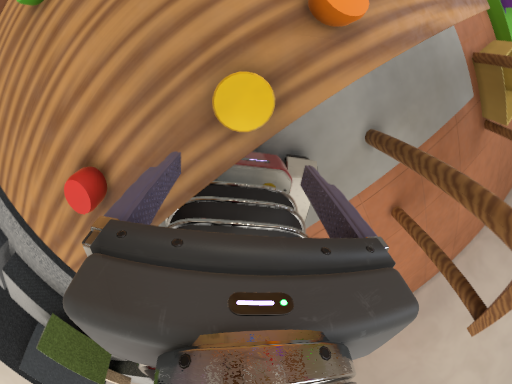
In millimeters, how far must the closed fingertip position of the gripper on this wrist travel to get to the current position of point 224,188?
300

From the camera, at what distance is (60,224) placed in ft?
1.01

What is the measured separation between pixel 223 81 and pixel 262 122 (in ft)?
0.20

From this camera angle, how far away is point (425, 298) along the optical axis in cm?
138.5

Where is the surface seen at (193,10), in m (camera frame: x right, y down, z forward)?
(-0.079, -0.229, 0.174)

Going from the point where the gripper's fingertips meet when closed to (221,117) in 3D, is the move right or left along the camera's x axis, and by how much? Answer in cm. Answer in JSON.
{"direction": "left", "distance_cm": 2.2}

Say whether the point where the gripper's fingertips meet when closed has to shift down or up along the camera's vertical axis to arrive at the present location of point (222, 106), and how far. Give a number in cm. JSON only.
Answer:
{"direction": "up", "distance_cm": 6.4}

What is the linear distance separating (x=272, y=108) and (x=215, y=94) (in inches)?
2.39

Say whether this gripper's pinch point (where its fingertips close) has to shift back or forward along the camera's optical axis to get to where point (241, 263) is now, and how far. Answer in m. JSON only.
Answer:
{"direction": "back", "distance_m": 0.140}

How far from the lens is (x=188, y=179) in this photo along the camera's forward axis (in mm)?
285

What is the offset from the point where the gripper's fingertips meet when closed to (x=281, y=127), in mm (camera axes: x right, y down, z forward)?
(48, -62, 53)

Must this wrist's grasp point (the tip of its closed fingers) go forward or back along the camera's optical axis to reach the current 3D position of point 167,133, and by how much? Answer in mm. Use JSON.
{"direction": "forward", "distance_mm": 44}

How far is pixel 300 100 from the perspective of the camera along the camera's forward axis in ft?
0.80

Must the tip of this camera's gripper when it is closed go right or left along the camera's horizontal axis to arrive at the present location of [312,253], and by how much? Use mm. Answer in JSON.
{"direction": "right", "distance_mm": 36}

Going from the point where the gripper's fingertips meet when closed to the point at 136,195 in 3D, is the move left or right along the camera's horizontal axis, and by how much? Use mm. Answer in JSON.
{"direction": "left", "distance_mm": 60}

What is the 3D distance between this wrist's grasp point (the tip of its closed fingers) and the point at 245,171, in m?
0.33

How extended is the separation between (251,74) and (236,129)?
0.06 metres

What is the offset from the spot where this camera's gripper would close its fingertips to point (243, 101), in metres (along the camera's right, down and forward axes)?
(0.001, -0.068, -0.014)

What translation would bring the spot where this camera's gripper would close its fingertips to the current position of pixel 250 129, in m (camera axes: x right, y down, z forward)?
(0.008, -0.042, 0.001)

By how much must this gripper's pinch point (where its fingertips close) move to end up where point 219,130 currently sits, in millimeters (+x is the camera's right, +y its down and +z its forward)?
(-35, -57, 49)
